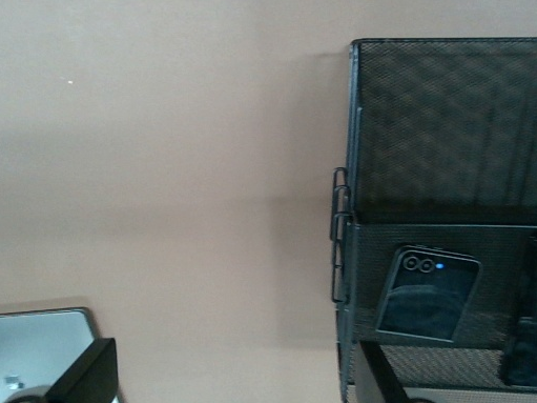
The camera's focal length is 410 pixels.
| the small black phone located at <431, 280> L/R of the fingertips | right |
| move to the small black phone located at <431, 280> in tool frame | right 0.153 m; down 0.028 m; forward 0.180 m |
